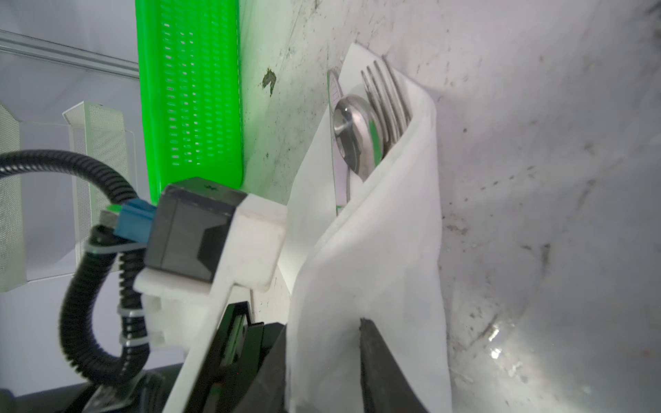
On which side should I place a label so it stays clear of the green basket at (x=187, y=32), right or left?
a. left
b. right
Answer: b. right
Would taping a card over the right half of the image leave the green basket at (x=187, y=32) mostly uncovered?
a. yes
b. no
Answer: a. yes
